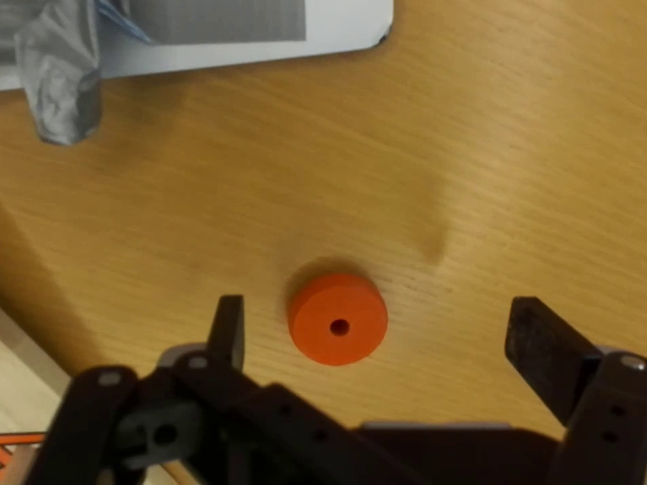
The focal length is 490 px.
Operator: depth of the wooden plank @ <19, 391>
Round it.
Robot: 16 centimetres
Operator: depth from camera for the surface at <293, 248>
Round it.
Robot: 18 centimetres
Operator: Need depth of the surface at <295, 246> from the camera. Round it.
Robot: 18 centimetres
